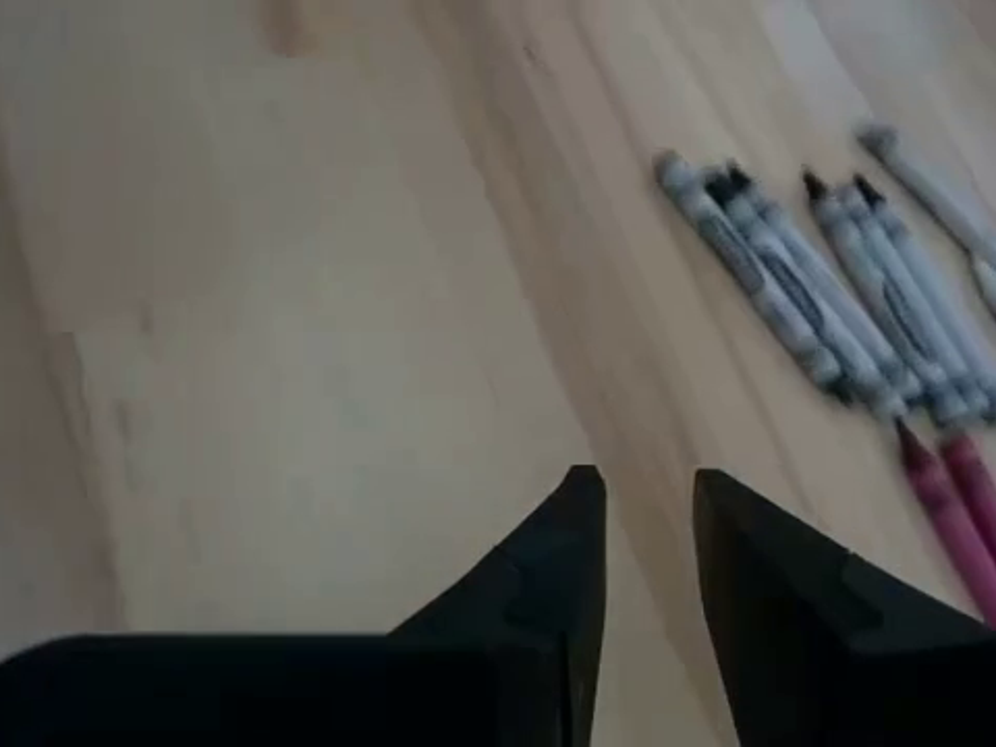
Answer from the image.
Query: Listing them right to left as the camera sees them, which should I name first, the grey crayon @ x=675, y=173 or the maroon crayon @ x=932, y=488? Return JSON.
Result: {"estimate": "the maroon crayon"}
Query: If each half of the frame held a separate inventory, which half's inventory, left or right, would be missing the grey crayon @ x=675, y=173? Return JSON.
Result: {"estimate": "left"}
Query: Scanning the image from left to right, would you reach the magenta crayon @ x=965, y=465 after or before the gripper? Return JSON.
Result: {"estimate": "after"}
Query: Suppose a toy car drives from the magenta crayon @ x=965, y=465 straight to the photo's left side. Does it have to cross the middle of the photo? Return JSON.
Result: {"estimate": "yes"}
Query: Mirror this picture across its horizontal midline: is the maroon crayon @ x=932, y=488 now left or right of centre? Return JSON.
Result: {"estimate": "right"}
